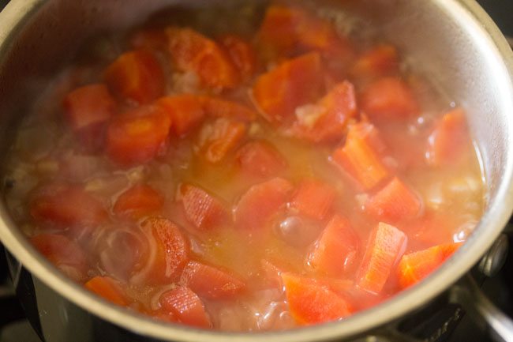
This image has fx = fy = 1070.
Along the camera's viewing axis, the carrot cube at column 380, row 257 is 370 mm out.
